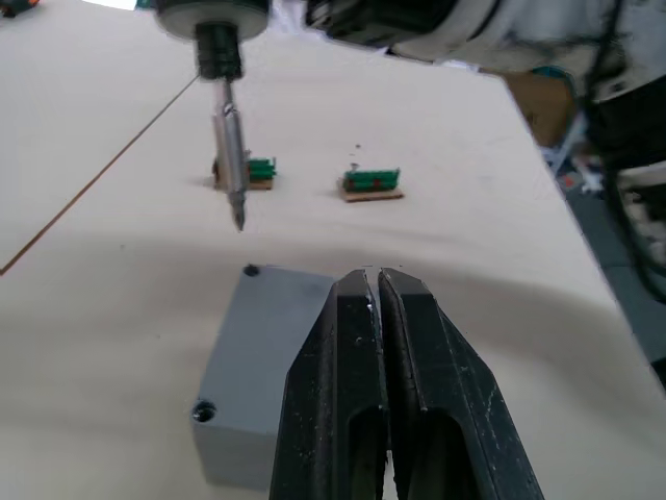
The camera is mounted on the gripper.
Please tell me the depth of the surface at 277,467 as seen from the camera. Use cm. roughly 5.4 cm
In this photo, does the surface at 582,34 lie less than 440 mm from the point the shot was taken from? yes
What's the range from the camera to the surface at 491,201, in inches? roughly 14.2 in
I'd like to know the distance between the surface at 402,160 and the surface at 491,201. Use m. roughly 0.088 m
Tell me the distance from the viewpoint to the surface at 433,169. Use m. roughly 0.382 m
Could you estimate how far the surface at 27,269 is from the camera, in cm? roughly 22.8 cm
